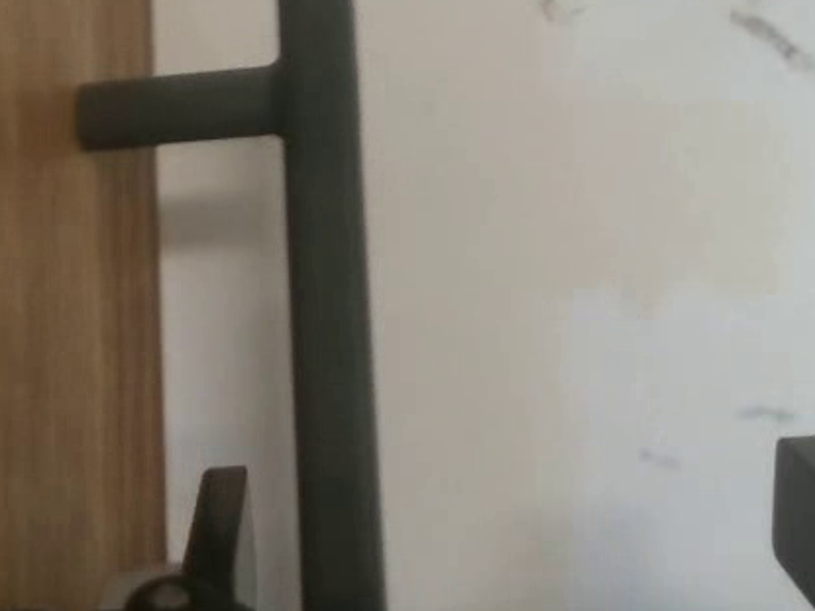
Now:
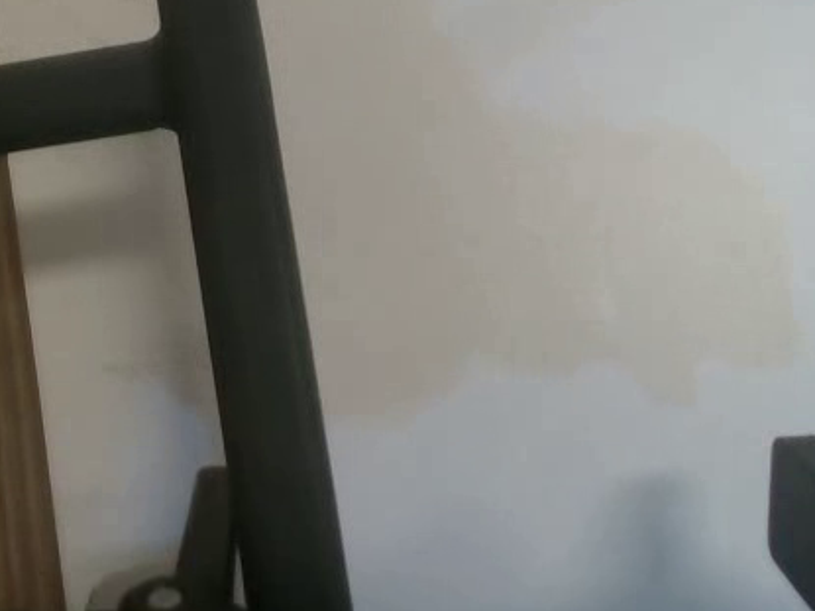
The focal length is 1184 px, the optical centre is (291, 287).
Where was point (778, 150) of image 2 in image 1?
out of view
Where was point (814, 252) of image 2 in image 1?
out of view
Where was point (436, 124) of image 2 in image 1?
out of view
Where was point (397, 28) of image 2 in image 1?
out of view
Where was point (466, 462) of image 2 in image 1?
out of view
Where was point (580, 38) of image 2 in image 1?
out of view
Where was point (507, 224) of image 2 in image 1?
out of view
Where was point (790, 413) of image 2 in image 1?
out of view
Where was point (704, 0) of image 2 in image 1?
out of view
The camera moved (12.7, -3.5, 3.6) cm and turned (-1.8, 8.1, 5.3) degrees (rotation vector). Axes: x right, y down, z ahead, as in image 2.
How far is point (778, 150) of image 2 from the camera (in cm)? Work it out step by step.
Same point in image 1: out of view, so can't triangulate
Estimated depth ≈ 24.0 cm
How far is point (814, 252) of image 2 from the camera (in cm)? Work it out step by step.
Same point in image 1: out of view, so can't triangulate
Estimated depth ≈ 23.8 cm
